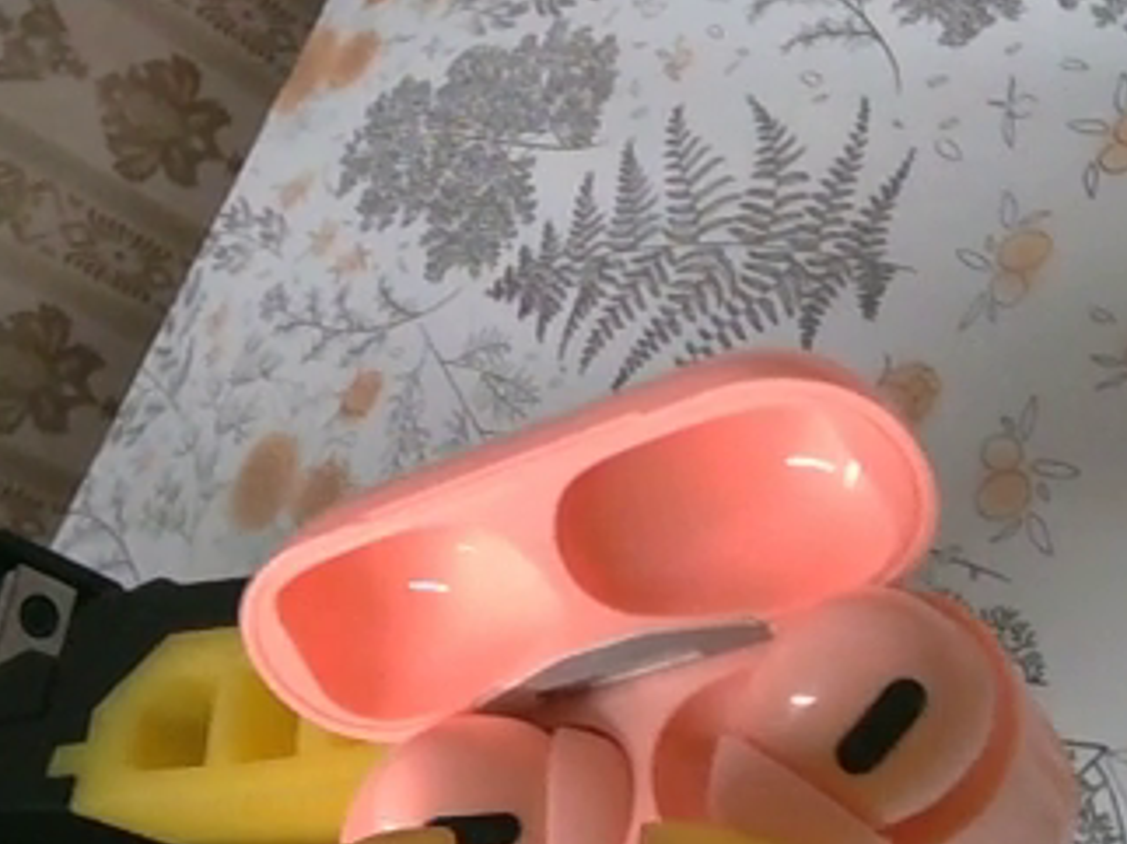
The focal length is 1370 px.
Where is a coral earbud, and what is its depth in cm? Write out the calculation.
Position in the image: (866, 698)
Endpoints: (778, 634), (974, 763)
Size in pixels = √((974 − 778)² + (763 − 634)²) = 235 px
Actual size ≈ 1.7 cm
Depth = focal length × actual size ÷ size in pixels = 1370 × 1.7 ÷ 235 = 9.9 cm
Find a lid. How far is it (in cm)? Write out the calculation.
Position in the image: (743, 488)
Endpoints: (545, 424), (615, 640)
Size in pixels = √((615 − 545)² + (640 − 424)²) = 227 px
Actual size ≈ 1.8 cm
Depth = focal length × actual size ÷ size in pixels = 1370 × 1.8 ÷ 227 = 10.9 cm
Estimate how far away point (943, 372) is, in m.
0.326
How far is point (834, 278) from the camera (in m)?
0.361
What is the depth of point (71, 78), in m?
0.664
